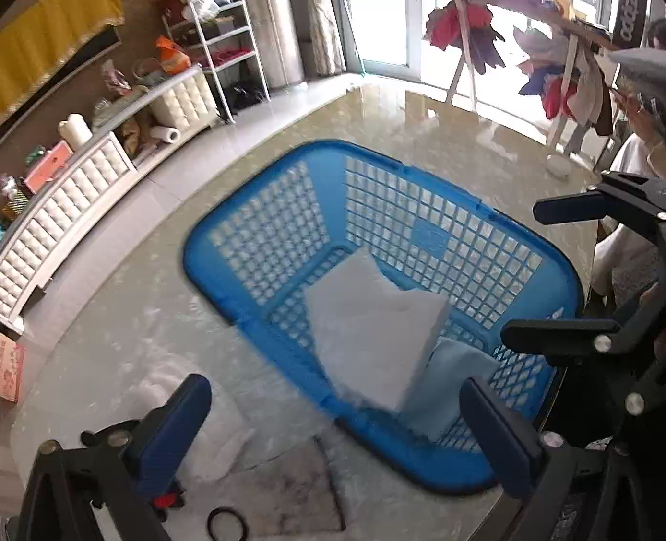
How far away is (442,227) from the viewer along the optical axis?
0.777 ft

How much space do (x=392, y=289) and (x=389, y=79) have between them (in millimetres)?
1954

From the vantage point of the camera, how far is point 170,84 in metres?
1.085

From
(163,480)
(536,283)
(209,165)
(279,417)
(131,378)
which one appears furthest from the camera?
(209,165)

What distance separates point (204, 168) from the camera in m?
1.250

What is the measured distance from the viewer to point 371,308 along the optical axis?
23.3 centimetres

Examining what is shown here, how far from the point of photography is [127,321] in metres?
0.325

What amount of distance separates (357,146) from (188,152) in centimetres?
147.5

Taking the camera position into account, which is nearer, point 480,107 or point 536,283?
point 536,283

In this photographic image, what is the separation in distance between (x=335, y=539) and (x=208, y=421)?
0.530ft

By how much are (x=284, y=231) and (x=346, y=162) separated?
0.089 metres

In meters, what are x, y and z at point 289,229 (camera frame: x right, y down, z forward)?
(-0.042, -0.040, 0.285)

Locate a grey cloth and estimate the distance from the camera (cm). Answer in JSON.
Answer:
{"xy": [291, 496], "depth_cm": 20.3}

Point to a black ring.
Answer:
(227,528)

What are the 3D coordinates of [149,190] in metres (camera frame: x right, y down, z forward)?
(-0.911, -0.416, 1.225)

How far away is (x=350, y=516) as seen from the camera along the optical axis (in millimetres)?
189

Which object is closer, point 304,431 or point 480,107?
point 304,431

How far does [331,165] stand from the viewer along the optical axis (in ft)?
0.869

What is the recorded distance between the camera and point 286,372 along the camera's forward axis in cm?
14.6
